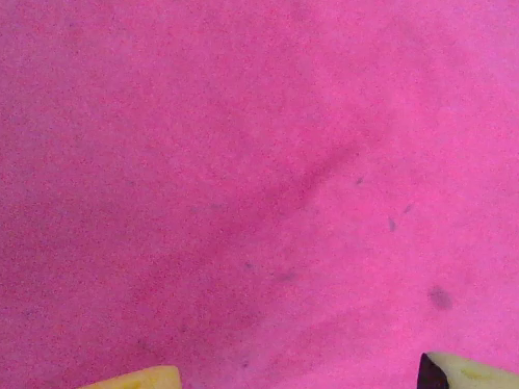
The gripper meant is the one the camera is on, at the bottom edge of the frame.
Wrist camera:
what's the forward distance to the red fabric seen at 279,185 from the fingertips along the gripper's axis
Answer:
around 7.0 centimeters
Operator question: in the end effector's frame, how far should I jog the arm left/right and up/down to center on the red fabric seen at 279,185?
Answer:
0.7 centimeters left, 2.0 centimeters up
